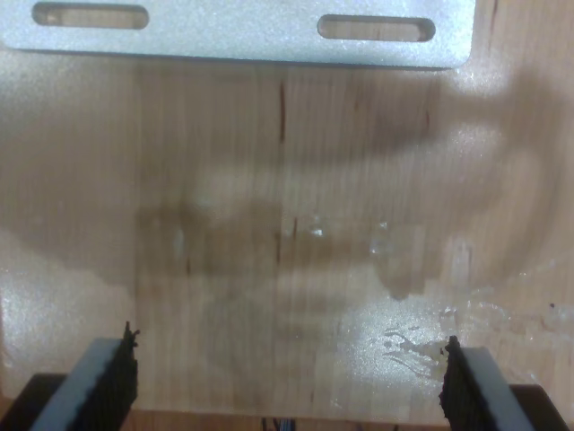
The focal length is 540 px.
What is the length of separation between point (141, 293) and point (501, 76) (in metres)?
0.122

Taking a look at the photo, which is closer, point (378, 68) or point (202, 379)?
point (378, 68)

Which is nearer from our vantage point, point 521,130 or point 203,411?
point 521,130

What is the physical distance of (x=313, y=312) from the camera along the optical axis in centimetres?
16.9

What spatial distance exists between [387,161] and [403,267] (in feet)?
0.107

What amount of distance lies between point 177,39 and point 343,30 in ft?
0.145

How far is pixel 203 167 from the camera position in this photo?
0.158 metres

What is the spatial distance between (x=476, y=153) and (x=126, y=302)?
11.3 centimetres

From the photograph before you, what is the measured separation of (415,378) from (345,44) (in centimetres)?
10.3

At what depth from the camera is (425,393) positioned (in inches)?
6.84

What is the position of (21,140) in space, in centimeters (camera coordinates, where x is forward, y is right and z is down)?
(15.7, -7.7, -2.1)

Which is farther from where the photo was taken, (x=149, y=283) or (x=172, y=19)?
(x=149, y=283)

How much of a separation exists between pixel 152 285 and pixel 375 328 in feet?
0.229

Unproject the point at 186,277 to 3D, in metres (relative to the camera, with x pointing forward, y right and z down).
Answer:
(0.167, -0.033, 0.020)

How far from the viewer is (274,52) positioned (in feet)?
0.478

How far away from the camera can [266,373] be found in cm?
17.4

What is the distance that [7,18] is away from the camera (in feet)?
0.471

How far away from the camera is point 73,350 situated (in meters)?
0.173

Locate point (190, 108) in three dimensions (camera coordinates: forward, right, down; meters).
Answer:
(0.154, -0.029, -0.030)

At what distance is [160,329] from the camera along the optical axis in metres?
0.171

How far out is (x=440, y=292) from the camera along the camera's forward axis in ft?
0.544
